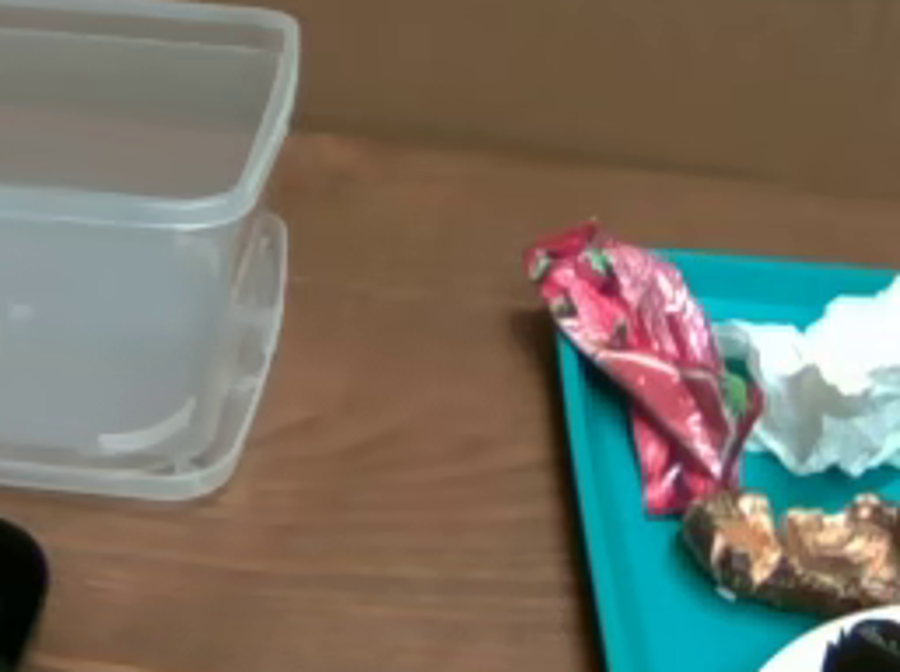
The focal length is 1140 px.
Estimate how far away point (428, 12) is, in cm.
58.3
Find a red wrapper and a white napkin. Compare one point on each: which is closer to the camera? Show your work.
Red wrapper: pixel (614, 292), depth: about 43.3 cm
White napkin: pixel (880, 379), depth: about 36.4 cm
Compare the depths: 36.4 < 43.3
Answer: white napkin
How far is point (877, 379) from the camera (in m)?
0.364
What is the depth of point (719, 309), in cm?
47.3
